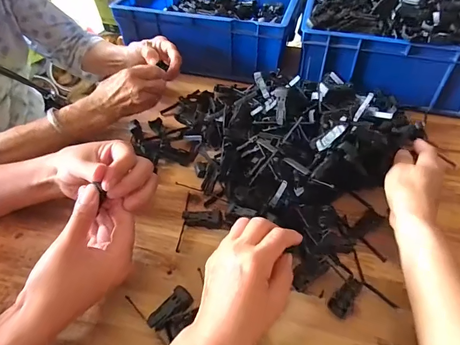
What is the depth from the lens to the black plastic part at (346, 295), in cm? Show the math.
Edges: (358, 280), (333, 314)
True span across the line of sight ≈ 4.4 cm
Span in the image = sqrt((358 - 333)^2 + (314 - 280)^2) = 42 px
Focal length ≈ 330 px
Distance = focal length * true span / span in the image = 330 * 4.4 / 42 = 34.6 cm
